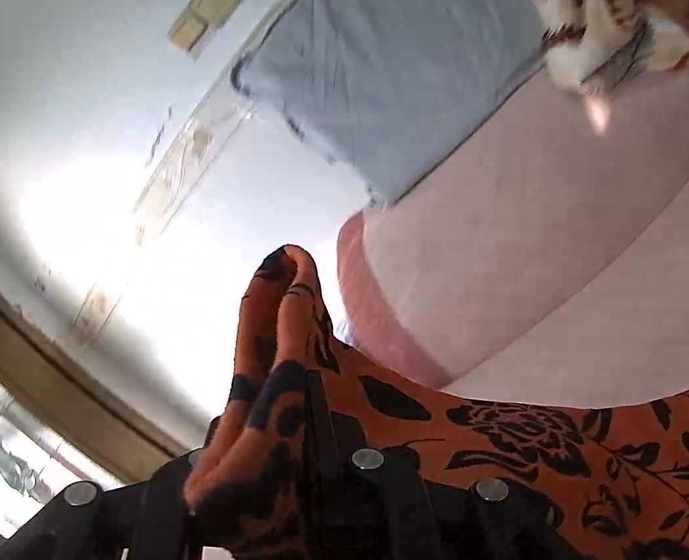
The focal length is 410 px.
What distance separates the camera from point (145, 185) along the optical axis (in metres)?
0.850

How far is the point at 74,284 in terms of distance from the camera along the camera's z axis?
1.017m

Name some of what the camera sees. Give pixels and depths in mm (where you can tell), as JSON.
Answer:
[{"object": "grey pillow", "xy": [392, 31], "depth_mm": 558}, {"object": "orange garment", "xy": [602, 454]}]

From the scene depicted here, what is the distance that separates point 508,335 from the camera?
545 mm

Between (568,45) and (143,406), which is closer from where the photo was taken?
(568,45)

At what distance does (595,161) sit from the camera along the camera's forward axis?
0.450 meters

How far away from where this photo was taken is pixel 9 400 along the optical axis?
818 millimetres

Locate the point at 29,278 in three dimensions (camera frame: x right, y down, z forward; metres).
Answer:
(-1.012, 0.000, 1.027)

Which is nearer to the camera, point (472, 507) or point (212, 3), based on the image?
point (472, 507)

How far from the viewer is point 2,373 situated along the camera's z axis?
0.842m

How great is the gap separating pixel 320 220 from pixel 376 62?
1.190 feet

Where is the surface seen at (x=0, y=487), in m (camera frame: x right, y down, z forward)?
(-0.850, 0.557, 0.653)

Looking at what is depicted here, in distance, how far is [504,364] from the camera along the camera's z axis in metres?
0.504

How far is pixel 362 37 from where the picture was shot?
0.571 metres

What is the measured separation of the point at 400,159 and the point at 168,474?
0.620 meters

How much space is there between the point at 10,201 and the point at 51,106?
0.364 meters

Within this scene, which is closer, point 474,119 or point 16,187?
point 474,119

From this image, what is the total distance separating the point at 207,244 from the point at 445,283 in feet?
1.921
